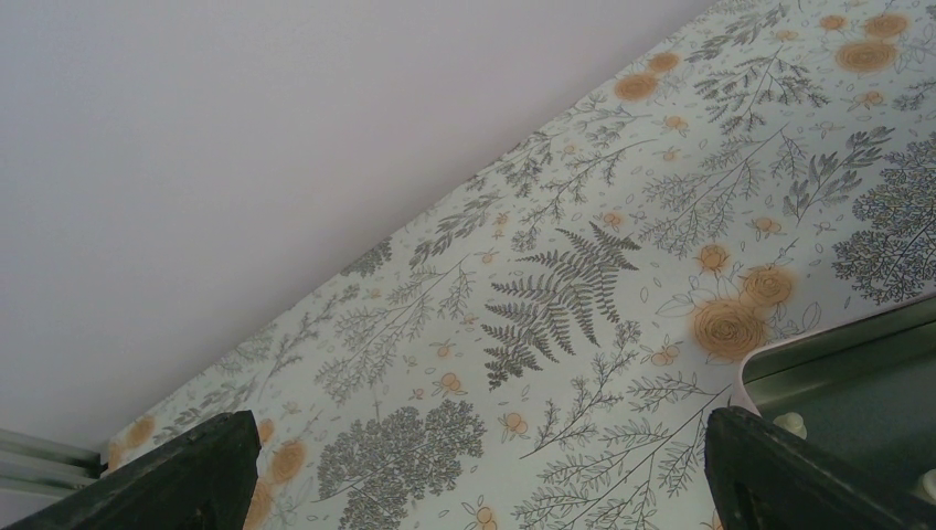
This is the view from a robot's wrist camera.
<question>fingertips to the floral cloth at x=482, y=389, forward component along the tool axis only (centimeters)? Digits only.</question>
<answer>20.3</answer>
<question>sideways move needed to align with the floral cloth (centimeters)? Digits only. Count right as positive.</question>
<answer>0.5</answer>
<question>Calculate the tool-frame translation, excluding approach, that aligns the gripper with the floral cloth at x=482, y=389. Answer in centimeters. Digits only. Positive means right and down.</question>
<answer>0.5, 15.6</answer>
